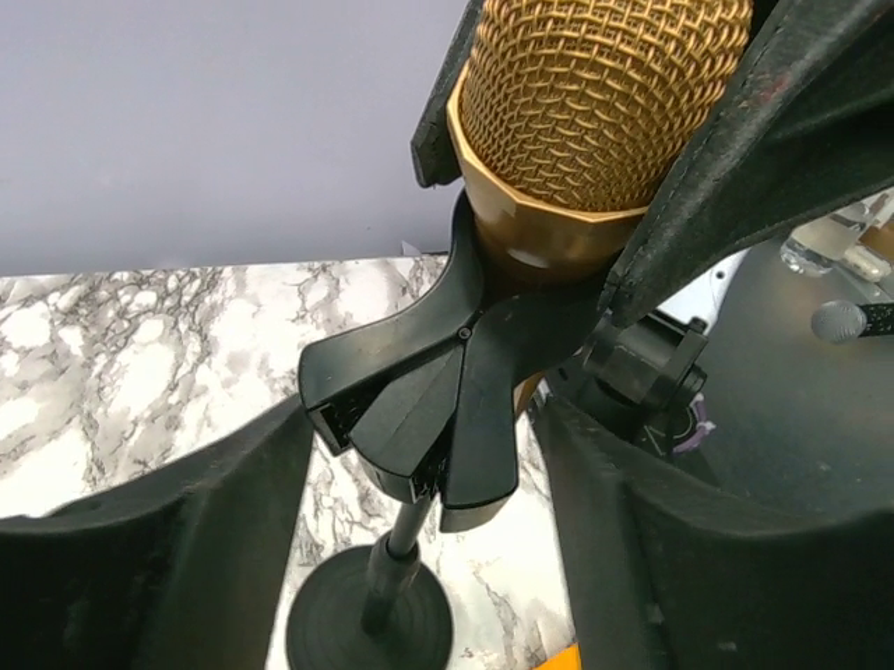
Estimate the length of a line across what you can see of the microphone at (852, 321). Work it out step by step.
Physical span ≈ 4.1 cm
Edge pixels: (852, 303), (852, 339)
Span in pixels = 339 - 303 = 36 px
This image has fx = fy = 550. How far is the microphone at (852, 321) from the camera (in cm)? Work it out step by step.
Distance from the camera = focal length · physical span / span in pixels = 550 · 4.1 / 36 = 62.6 cm
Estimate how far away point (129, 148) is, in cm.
51.0
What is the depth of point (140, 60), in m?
0.462
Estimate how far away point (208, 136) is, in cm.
52.2
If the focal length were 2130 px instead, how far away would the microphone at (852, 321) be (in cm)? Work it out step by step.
Distance from the camera = focal length · physical span / span in pixels = 2130 · 4.1 / 36 = 242.6 cm
